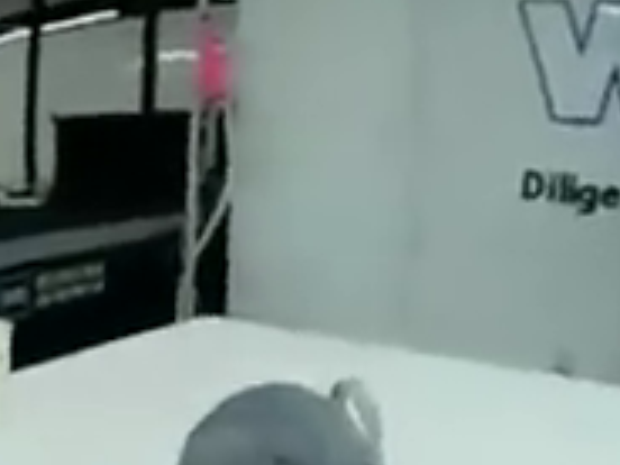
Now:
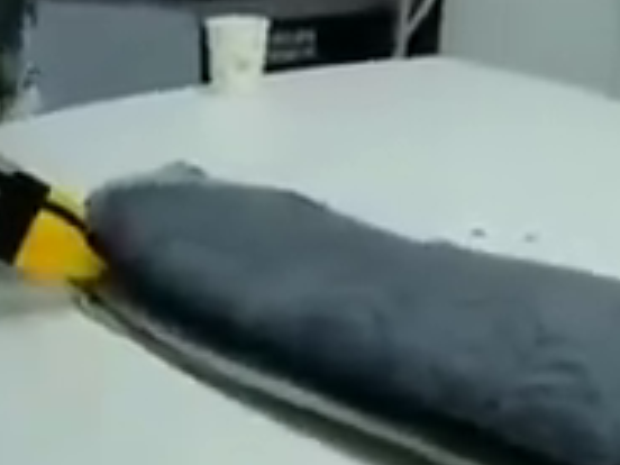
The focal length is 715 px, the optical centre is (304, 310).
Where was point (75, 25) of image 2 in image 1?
out of view
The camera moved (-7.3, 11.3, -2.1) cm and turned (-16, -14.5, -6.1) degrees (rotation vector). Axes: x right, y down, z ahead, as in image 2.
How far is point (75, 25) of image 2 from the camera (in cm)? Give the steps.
Same point in image 1: out of view, so can't triangulate
Depth ≈ 250.9 cm
